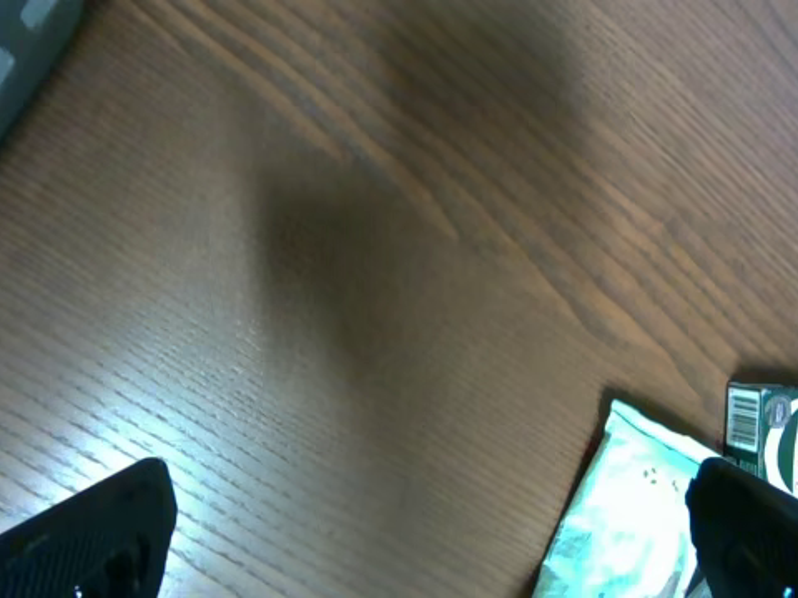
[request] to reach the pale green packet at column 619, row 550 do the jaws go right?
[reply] Yes
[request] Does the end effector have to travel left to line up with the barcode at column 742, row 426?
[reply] No
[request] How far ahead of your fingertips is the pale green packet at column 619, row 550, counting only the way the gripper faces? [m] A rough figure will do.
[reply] 0.10
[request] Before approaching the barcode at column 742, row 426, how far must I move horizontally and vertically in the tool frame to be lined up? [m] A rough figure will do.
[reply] right by 0.17, down by 0.11
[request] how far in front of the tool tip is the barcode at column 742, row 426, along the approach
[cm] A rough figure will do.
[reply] 15
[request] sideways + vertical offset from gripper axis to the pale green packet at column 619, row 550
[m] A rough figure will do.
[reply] right by 0.09, down by 0.13
